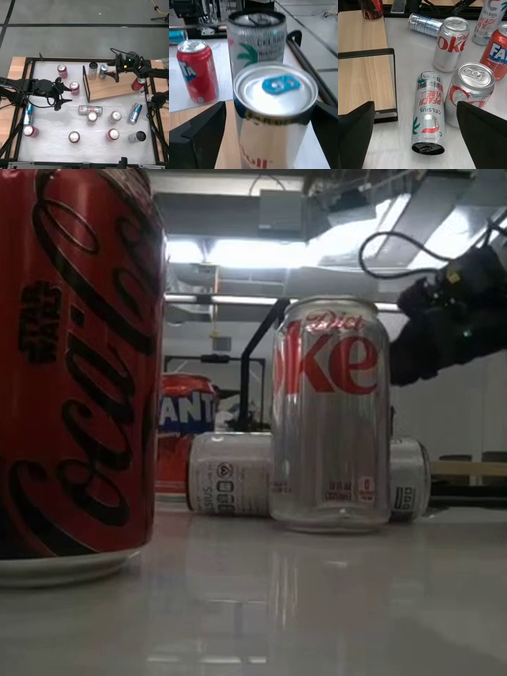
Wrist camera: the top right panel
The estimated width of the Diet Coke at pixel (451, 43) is 6.0 cm.
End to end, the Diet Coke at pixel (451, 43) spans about 12.8 cm.
